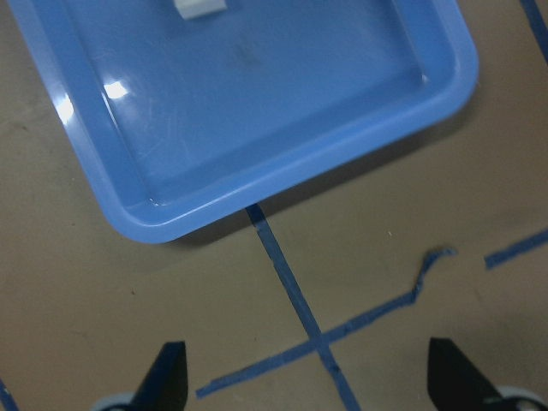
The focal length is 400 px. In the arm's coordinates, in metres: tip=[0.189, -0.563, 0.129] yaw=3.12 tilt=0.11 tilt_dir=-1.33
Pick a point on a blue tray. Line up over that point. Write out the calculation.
Blue tray: pixel (194, 119)
Where the gripper would land: (298, 286)
Offset right in the picture ≈ -0.074 m
Offset up in the picture ≈ 0.124 m
Picture right, in the arm's axes = (cos(yaw), sin(yaw)) = (cos(3.12), sin(3.12)) = (-1.000, 0.022)
Picture up, in the arm's axes = (-sin(yaw), cos(yaw)) = (-0.022, -1.000)
Move = offset right * picture right + offset up * picture up = -0.074 * (-1.000, 0.022) + 0.124 * (-0.022, -1.000) = (0.071, -0.126) m
New position = tip + move = (0.189, -0.563) + (0.071, -0.126) = (0.260, -0.689) m
Length of the move = sqrt(0.071^2 + (-0.126)^2) = 0.145 m
Lined up already (within 0.02 m)? 0.145 >= 0.02, so no
